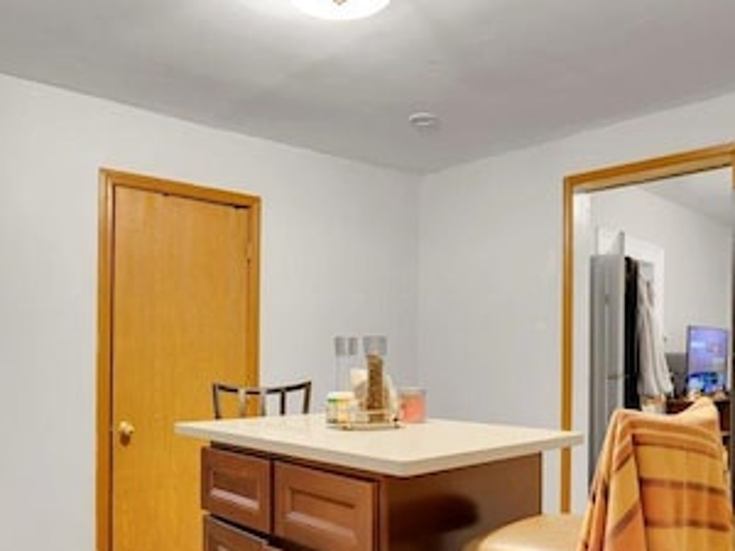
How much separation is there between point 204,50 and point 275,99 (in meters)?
0.58

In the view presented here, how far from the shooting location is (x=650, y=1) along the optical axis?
2.45 m

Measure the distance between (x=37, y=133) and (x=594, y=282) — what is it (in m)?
3.22

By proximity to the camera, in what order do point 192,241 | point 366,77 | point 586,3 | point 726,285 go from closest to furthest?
point 586,3, point 366,77, point 192,241, point 726,285

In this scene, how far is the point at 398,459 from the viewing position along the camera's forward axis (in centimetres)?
143

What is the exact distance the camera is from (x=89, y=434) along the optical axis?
3.30m

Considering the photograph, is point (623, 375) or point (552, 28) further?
point (623, 375)

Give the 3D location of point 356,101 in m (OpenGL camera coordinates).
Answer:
(-0.05, 0.83, -3.49)

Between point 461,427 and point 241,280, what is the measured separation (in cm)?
214

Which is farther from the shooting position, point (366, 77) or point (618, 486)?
point (366, 77)

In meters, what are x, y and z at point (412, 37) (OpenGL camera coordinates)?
(0.18, 0.90, -2.77)

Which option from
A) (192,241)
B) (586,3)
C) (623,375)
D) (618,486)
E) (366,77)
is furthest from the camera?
(623,375)

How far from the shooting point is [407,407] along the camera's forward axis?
2.21 meters

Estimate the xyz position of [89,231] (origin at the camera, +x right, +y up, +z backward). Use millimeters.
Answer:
(-1316, 196, -3393)

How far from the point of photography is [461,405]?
4.45 metres

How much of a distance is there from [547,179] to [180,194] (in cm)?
206

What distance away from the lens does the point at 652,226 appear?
5.49 metres

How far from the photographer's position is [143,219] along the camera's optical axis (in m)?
3.59

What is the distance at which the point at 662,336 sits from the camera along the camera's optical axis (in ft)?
17.7

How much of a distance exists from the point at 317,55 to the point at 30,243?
1542 millimetres

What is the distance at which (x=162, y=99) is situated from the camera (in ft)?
11.4

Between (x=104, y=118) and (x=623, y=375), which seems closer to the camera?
(x=104, y=118)

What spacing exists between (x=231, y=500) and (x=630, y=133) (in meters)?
2.84
